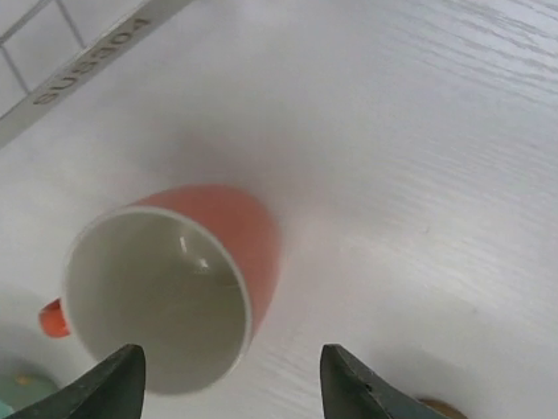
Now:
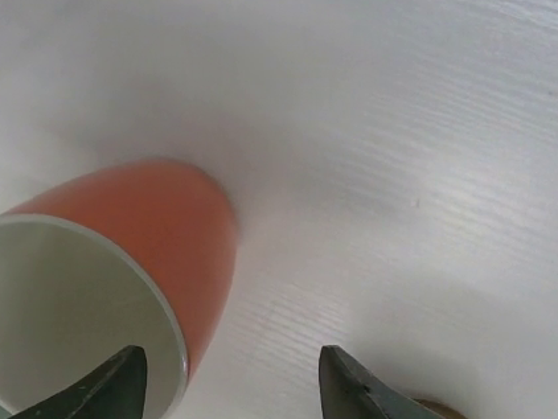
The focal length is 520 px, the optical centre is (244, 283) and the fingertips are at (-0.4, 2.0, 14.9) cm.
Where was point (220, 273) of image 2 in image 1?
[267, 281]
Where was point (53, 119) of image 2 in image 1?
[132, 150]
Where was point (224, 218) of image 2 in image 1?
[270, 236]
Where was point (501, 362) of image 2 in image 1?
[498, 369]
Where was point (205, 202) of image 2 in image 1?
[257, 222]
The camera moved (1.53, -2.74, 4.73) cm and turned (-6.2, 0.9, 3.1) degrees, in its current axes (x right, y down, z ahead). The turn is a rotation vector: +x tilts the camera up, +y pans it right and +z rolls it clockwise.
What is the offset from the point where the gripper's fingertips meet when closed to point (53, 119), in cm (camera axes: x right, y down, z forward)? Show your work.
In image 1: (132, 150)
Lens distortion: small
With the camera's turn undone = (132, 150) rotated by (6.2, -0.9, -3.1) degrees = (111, 94)
Parallax in x = 111 - 53 = 58 px
Pixels from centre = 111 - 244 = -133 px
Depth = (focal length × move right - pixels from centre × move ahead) / parallax = (520 × 1.53 - (-133) × 4.73) / 58 = (795.6 - (-629.09)) / 58 = 1424.69 / 58 = 24.6 cm
Right of the camera = (x - centre x) × depth / focal length = (53 - 244) × 24.6 / 520 = -9.0 cm
Down from the camera = (y - centre y) × depth / focal length = (119 - 283) × 24.6 / 520 = -7.8 cm
Offset = (right, down, depth) - fingertips = (-9.0, -7.8, 24.6) - (-0.4, 2.0, 14.9) = (-8.6, -9.8, 9.7) cm
If I closed now, would that point be between the fingertips? no
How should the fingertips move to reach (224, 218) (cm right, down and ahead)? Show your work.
In image 1: (270, 236)
Lens distortion: small
With the camera's turn undone = (270, 236) rotated by (6.2, -0.9, -3.1) degrees = (258, 177)
Parallax in y = 177 - 218 = -41 px
Pixels from centre = 177 - 283 = -106 px
Depth = (focal length × move down - pixels from centre × move ahead) / parallax = (520 × (-2.74) - (-106) × 4.73) / (-41) = (-1424.8 - (-501.38)) / (-41) = -923.42 / (-41) = 22.5 cm
Right of the camera = (x - centre x) × depth / focal length = (224 - 244) × 22.5 / 520 = -0.9 cm
Down from the camera = (y - centre y) × depth / focal length = (218 - 283) × 22.5 / 520 = -2.8 cm
Offset = (right, down, depth) - fingertips = (-0.9, -2.8, 22.5) - (-0.4, 2.0, 14.9) = (-0.5, -4.8, 7.6) cm
If I closed now, would that point be between the fingertips? no
